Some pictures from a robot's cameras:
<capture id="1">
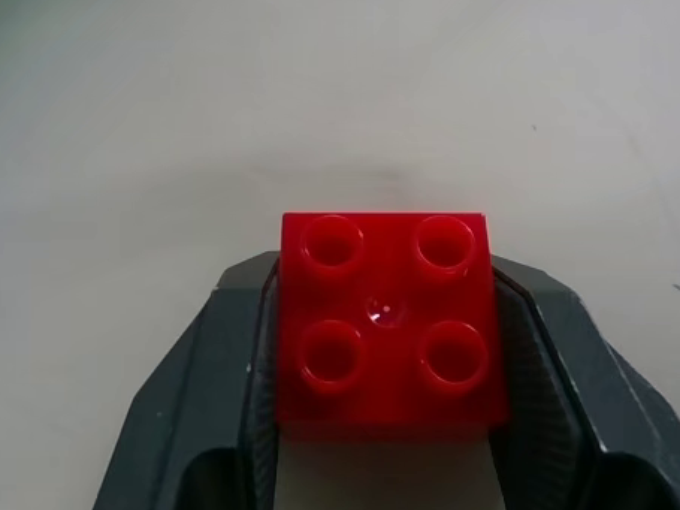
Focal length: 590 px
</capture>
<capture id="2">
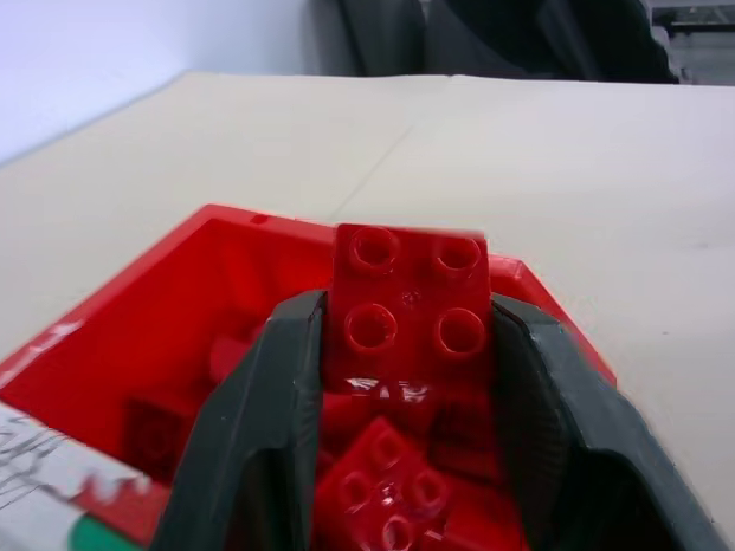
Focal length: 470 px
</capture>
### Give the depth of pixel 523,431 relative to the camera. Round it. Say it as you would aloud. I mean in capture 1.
Eight centimetres

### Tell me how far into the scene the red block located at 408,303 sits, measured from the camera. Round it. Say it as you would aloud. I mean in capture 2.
Nine centimetres

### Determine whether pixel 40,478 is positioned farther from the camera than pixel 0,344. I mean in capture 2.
No

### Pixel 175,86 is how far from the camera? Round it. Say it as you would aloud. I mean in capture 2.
Sixty-four centimetres

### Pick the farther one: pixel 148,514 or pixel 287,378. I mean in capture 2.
Pixel 148,514

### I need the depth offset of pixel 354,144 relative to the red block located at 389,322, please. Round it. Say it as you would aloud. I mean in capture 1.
Three centimetres

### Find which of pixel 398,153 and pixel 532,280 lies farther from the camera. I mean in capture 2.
Pixel 398,153

